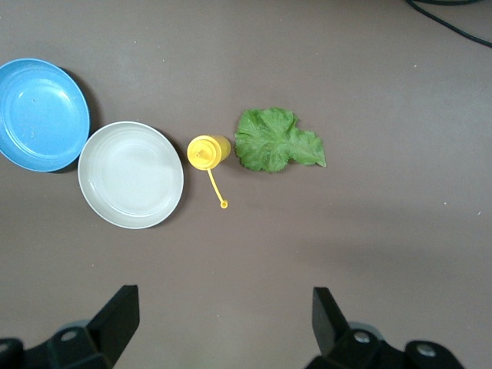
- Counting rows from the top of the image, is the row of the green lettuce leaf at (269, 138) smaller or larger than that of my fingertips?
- The row number is smaller for the green lettuce leaf at (269, 138).
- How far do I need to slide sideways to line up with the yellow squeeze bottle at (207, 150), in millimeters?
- It's 39 millimeters left.
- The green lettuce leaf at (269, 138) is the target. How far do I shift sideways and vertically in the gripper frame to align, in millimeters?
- Move the gripper 52 millimeters right and 99 millimeters up.
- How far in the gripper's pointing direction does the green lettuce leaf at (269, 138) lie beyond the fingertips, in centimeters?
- Still 36.9 centimeters.
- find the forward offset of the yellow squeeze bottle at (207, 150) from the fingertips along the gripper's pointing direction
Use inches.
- It's 9.4 inches.
